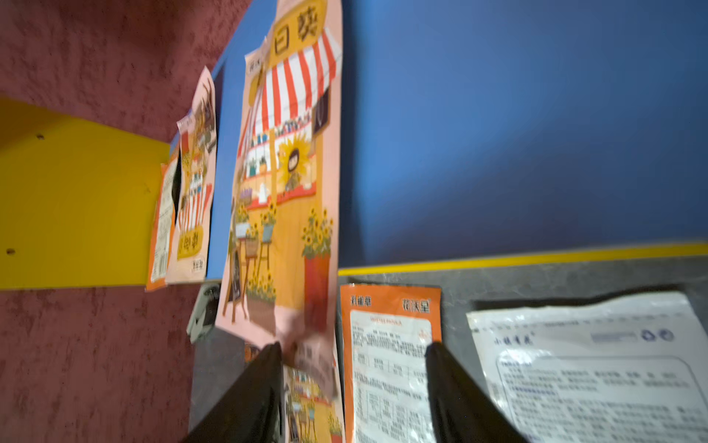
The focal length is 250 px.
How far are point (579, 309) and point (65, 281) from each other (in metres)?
0.493

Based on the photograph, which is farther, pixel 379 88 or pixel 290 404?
pixel 290 404

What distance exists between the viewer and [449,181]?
64mm

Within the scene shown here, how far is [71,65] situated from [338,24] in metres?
0.557

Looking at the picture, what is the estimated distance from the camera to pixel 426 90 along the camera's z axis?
0.071m

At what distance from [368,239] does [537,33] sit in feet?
0.206

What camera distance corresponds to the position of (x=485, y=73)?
0.198 ft

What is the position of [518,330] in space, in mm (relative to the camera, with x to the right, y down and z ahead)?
(111, 69, 162)

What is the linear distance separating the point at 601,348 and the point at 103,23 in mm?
608

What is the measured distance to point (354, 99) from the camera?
94mm

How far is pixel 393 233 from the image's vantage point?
0.245 ft

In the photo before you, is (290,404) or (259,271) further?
(290,404)

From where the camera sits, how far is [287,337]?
98 millimetres

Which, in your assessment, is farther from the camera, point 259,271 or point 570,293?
point 570,293

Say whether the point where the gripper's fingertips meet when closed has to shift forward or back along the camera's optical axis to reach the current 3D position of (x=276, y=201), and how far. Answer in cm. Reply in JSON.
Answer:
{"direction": "forward", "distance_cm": 2.0}

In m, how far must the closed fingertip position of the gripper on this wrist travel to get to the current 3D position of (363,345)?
0.170

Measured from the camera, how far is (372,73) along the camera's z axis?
88 mm

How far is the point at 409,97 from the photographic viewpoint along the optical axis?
7.5 cm

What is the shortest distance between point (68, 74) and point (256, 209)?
0.550 meters

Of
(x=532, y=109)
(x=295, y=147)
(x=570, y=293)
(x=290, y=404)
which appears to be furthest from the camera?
(x=290, y=404)

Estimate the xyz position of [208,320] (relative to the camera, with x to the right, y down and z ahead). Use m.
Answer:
(-0.296, 0.205, 0.522)

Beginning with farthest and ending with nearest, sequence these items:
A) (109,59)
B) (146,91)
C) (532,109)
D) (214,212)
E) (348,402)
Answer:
(146,91)
(109,59)
(348,402)
(214,212)
(532,109)

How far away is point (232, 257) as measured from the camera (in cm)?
14.6

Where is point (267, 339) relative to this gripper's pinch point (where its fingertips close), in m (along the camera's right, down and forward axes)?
(-0.036, 0.000, 0.014)

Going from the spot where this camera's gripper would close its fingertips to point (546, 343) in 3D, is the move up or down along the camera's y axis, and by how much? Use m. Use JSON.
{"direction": "down", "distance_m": 0.021}

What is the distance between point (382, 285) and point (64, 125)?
1.425 ft

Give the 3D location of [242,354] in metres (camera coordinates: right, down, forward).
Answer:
(-0.186, 0.225, 0.435)
